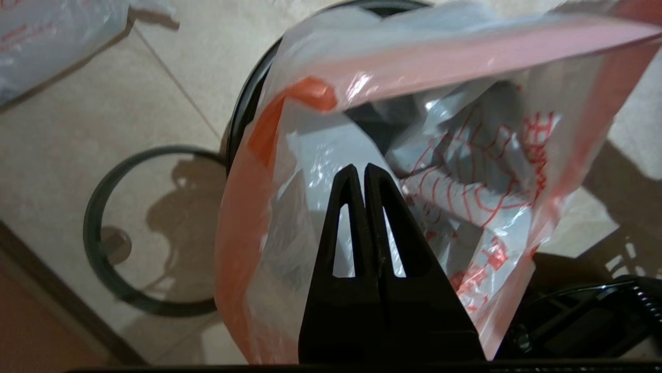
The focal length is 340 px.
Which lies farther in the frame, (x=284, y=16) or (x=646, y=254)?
(x=646, y=254)

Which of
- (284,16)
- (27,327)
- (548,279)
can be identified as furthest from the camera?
(548,279)

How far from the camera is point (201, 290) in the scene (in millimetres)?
515

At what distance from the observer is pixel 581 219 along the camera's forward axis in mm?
625

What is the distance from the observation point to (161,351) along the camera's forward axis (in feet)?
1.68

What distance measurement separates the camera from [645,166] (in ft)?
2.07

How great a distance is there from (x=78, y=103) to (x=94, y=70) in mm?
51

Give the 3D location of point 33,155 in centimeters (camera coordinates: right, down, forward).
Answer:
(-40.7, -4.9, 45.8)

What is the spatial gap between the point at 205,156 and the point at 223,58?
145 millimetres

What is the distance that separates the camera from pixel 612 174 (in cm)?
62.3

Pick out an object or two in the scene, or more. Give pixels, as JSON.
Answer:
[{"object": "grey ring", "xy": [90, 228]}, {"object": "bin", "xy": [248, 103]}]

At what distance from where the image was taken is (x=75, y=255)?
478mm

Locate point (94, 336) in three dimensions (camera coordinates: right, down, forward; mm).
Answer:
(-331, 204, 468)

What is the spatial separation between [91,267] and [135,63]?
0.30 m

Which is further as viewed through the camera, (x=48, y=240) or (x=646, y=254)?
(x=646, y=254)

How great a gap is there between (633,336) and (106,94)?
0.72m

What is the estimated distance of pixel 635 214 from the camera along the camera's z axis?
0.64 metres

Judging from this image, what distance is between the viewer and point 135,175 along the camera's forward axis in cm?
48.3
